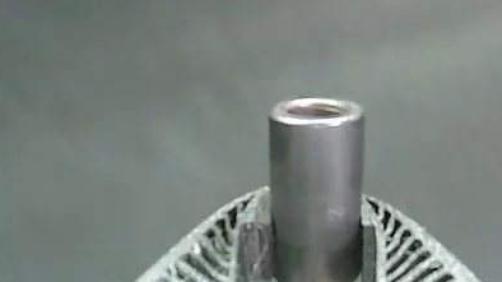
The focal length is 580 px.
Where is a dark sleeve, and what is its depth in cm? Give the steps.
Location: (316, 179)
Endpoints: (270, 194), (361, 194)
Size in pixels = 361 - 270 = 91 px
True size ≈ 1.9 cm
Distance = focal length · true size / size in pixels = 580 · 1.9 / 91 = 12.1 cm
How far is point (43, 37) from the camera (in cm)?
28.5
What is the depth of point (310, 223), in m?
0.119
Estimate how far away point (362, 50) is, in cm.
31.0
